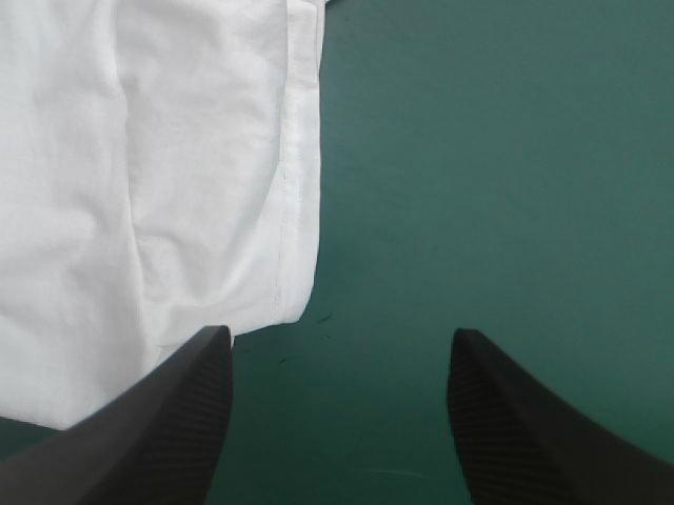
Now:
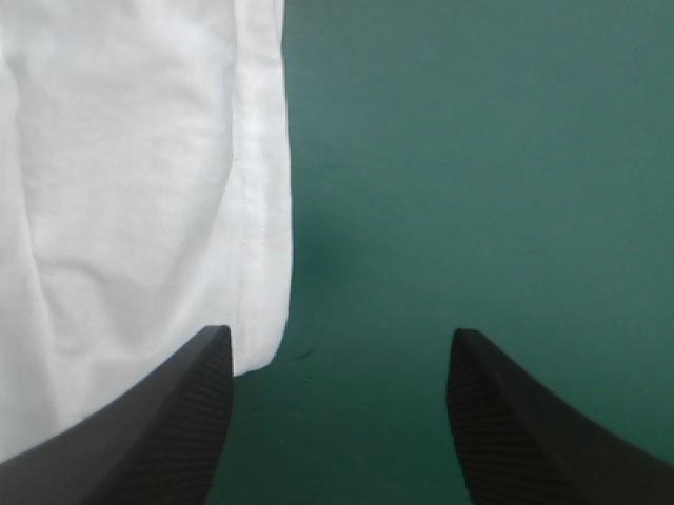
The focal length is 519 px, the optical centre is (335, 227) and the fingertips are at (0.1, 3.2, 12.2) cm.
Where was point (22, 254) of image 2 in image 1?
[125, 225]
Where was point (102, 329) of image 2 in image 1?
[179, 282]
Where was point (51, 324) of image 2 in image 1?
[143, 277]
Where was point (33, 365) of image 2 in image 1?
[128, 308]
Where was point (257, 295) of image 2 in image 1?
[291, 265]
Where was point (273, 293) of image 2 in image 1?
[303, 264]
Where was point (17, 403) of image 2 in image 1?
[111, 339]
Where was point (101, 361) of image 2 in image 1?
[177, 306]
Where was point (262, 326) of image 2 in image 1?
[294, 289]
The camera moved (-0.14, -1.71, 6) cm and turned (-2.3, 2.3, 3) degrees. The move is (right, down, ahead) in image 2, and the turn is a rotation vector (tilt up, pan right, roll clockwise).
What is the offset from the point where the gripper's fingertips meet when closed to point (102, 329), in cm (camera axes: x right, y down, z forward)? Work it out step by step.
Same point in image 1: (179, 282)
Lens distortion: small
Corrected for the turn = (179, 282) rotated by (2.3, -2.3, -3) degrees = (159, 270)
Parallax in y = 270 - 329 = -59 px
Pixels from centre = 270 - 227 = 43 px
Depth = (focal length × move down - pixels from centre × move ahead) / parallax = (519 × (-1.71) - 43 × 6) / (-59) = (-887.49 - 258) / (-59) = -1145.49 / (-59) = 19.4 cm
Right of the camera = (x - centre x) × depth / focal length = (102 - 335) × 19.4 / 519 = -8.7 cm
Down from the camera = (y - centre y) × depth / focal length = (329 - 227) × 19.4 / 519 = 3.8 cm
From the fingertips = (right, down, depth) - fingertips = (-8.7, 3.8, 19.4) - (0.1, 3.2, 12.2) = (-8.8, 0.6, 7.2) cm
Would closing now pinch that exact spot? no
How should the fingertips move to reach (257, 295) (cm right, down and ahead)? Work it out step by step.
Same point in image 1: (291, 265)
Lens distortion: small
Corrected for the turn = (291, 265) rotated by (2.3, -2.3, -3) degrees = (272, 247)
Parallax in y = 247 - 295 = -48 px
Pixels from centre = 247 - 227 = 20 px
Depth = (focal length × move down - pixels from centre × move ahead) / parallax = (519 × (-1.71) - 20 × 6) / (-48) = (-887.49 - 120) / (-48) = -1007.49 / (-48) = 21.0 cm
Right of the camera = (x - centre x) × depth / focal length = (257 - 335) × 21.0 / 519 = -3.2 cm
Down from the camera = (y - centre y) × depth / focal length = (295 - 227) × 21.0 / 519 = 2.8 cm
From the fingertips = (right, down, depth) - fingertips = (-3.2, 2.8, 21.0) - (0.1, 3.2, 12.2) = (-3.3, -0.4, 8.8) cm
Would closing now pinch that exact spot? no
